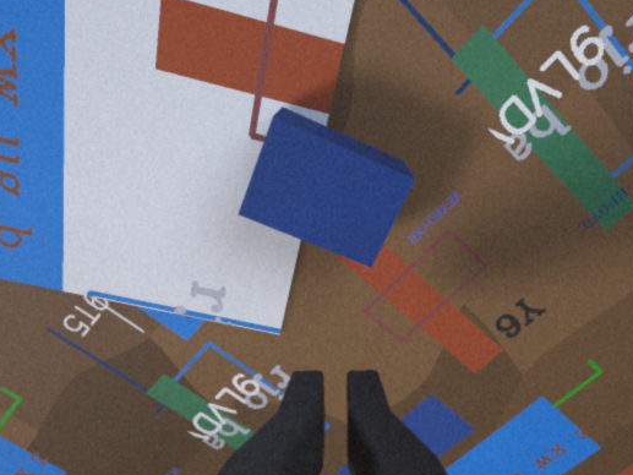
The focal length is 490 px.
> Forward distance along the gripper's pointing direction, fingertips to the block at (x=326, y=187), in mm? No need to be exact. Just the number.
23
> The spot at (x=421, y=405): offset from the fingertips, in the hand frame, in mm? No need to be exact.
right by 35, down by 43 and forward by 54
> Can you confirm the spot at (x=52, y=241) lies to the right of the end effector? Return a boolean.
False
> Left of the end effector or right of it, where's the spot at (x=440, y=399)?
right
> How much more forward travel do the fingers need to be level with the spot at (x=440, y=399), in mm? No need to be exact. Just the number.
54
